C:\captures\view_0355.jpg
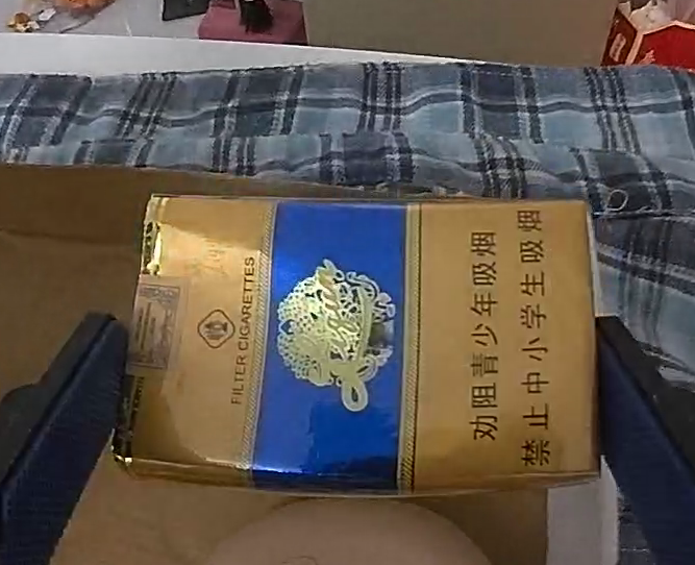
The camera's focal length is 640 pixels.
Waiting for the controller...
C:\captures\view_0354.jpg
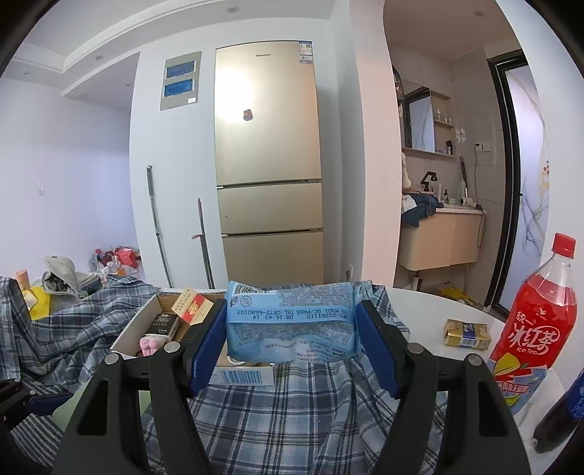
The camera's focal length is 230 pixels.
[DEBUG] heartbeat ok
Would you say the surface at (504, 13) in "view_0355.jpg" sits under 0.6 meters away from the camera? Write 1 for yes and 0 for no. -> 0
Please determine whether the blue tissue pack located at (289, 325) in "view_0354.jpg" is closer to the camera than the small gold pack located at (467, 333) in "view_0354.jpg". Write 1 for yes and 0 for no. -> 1
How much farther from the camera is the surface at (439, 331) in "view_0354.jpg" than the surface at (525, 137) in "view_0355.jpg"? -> 0.07 meters
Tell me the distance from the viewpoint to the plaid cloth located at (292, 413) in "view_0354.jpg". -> 0.20 meters
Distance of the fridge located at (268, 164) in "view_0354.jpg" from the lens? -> 1.05 meters
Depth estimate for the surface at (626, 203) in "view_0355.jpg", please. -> 0.22 meters
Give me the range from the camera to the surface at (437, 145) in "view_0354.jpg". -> 1.51 meters
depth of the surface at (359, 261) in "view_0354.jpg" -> 1.36 meters
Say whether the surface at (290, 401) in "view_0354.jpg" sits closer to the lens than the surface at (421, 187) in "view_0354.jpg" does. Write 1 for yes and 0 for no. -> 1
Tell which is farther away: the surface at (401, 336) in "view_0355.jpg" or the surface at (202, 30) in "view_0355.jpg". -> the surface at (202, 30) in "view_0355.jpg"
